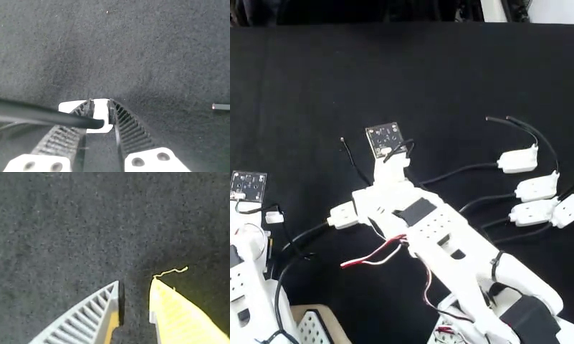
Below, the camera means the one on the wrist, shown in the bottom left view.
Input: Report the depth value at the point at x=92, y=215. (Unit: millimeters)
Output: Looks like 133 mm.
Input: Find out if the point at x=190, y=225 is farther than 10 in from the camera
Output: Nope
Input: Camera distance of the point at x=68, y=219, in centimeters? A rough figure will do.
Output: It's 14 cm away.
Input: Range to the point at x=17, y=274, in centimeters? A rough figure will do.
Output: Roughly 15 cm.
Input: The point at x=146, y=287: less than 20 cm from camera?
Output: Yep
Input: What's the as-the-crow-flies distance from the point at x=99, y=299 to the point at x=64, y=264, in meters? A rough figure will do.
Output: The distance is about 0.04 m.
